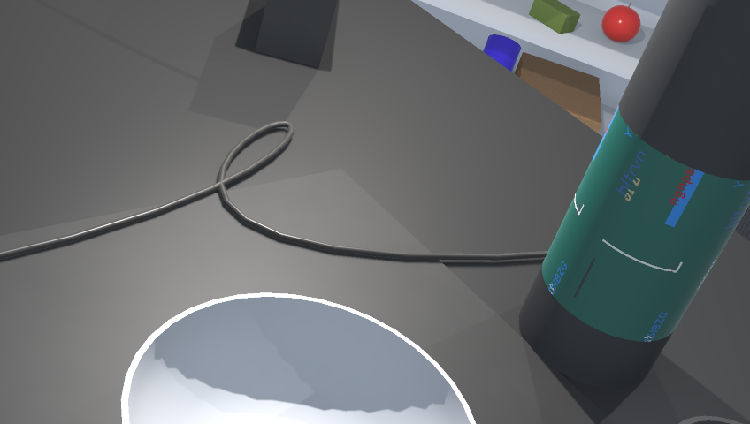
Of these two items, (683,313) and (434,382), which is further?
(683,313)

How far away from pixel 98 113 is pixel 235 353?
0.262 metres

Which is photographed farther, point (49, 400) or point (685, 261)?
point (685, 261)

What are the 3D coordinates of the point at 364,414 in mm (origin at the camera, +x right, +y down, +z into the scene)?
(-5, 104, 500)

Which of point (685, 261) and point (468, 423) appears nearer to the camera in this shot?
point (468, 423)

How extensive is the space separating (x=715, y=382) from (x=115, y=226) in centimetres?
38.8

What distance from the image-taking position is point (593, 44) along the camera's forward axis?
5.868 ft

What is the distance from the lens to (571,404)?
56.7 centimetres

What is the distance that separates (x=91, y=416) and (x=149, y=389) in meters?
0.036

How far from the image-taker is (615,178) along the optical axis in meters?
0.532

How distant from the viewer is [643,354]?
57.6 cm

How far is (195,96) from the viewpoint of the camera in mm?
738

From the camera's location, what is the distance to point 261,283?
1.893 ft

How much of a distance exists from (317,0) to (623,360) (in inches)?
15.48

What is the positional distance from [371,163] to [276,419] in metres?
0.282

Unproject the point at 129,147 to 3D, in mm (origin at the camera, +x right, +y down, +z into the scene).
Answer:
(-165, -44, 658)

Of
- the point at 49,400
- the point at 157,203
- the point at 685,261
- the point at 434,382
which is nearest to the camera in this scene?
the point at 49,400

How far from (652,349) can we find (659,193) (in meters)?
0.111

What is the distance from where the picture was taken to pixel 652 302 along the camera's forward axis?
549 millimetres

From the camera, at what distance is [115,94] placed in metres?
0.708

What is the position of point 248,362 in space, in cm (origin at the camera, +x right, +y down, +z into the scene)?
(-6.4, 7.7, 49.9)

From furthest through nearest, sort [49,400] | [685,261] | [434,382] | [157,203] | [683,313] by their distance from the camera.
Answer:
1. [157,203]
2. [683,313]
3. [685,261]
4. [434,382]
5. [49,400]

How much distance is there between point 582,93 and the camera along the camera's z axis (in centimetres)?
192.7
